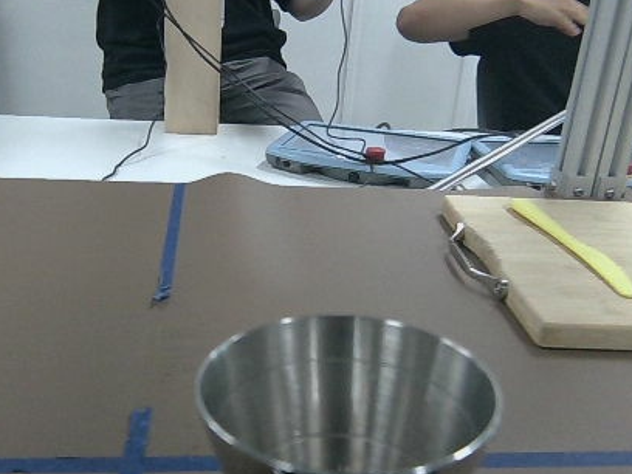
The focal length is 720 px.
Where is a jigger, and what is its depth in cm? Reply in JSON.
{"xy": [352, 426], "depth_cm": 21.1}
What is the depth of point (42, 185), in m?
0.662
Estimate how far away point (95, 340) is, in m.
0.417
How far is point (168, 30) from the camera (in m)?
1.210
